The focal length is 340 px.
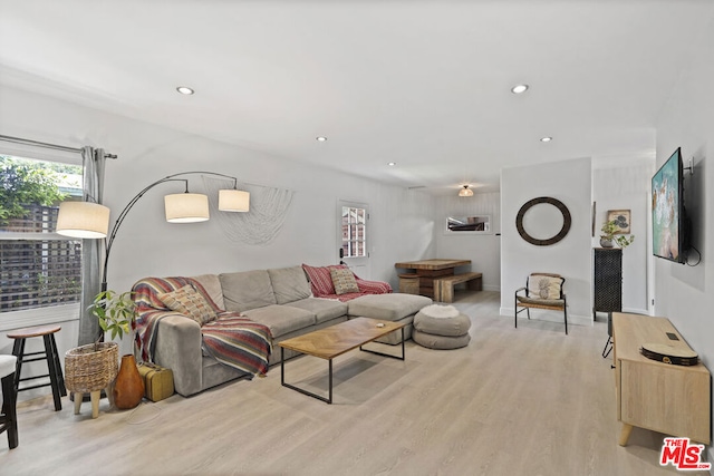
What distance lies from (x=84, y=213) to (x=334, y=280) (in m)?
3.25

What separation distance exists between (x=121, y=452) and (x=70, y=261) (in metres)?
1.84

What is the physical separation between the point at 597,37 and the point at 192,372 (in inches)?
144

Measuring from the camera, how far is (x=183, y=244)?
12.6ft

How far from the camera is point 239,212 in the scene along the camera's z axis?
4336mm

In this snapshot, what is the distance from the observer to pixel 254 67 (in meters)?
2.39

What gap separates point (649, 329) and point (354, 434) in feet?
7.95

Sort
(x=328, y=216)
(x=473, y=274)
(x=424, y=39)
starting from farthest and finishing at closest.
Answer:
(x=473, y=274), (x=328, y=216), (x=424, y=39)

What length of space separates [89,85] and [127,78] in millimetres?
391

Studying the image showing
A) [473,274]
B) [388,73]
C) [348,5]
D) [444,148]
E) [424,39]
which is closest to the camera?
[348,5]

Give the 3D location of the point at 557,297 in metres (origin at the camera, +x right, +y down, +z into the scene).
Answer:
(2.85, 0.84, 4.86)

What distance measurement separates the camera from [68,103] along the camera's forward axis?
3.00m

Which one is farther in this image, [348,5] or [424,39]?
[424,39]

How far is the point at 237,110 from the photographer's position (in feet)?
10.5

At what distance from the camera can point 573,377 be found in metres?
3.15

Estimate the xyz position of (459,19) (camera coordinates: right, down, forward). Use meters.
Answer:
(0.55, -1.19, 1.85)

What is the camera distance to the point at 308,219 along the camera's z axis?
5.42 meters

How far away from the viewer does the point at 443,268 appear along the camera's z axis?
7324 millimetres

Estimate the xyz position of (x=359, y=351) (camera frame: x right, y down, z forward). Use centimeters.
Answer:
(3, 129, 388)

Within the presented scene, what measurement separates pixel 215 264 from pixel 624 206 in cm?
629

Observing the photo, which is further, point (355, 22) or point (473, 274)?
point (473, 274)

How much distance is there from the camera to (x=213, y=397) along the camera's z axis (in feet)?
9.15
